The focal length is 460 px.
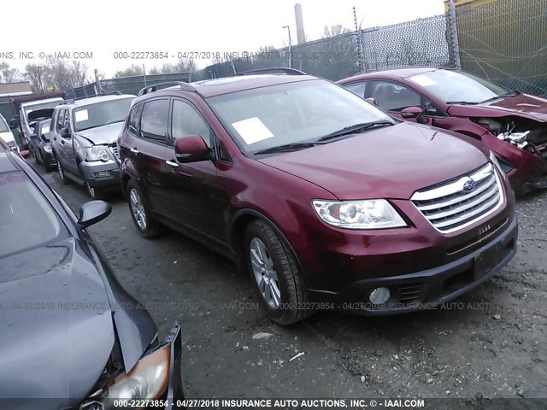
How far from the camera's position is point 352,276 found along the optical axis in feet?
9.00

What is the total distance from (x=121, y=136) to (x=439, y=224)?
433 centimetres

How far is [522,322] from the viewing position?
3025 mm

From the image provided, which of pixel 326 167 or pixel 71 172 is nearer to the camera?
pixel 326 167

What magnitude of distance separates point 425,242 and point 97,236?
4893mm

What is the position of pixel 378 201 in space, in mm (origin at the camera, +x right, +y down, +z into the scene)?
(621, -23, 2738)

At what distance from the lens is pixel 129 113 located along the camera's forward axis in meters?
5.75

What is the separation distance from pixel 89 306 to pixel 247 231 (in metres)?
1.42

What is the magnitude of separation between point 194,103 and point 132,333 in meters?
2.45

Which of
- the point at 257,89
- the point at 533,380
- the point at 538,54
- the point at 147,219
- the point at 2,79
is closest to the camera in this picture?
the point at 533,380

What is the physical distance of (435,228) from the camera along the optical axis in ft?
8.89

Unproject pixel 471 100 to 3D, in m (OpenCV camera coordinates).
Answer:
(2.46, -1.30, 5.75)

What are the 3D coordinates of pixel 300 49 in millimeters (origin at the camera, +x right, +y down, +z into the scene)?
(773, -4453, 13242)

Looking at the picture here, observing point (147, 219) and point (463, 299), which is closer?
point (463, 299)

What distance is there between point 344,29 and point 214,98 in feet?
45.1

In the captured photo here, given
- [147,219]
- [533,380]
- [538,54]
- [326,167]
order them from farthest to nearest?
[538,54] → [147,219] → [326,167] → [533,380]

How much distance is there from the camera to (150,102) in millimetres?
5074

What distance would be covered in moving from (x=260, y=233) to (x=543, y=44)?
8.64 m

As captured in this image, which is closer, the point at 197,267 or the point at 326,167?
the point at 326,167

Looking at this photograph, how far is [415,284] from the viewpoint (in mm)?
2719

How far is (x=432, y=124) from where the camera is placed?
5605mm

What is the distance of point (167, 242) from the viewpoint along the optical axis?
5551 millimetres

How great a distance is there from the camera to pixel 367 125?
3.88 meters
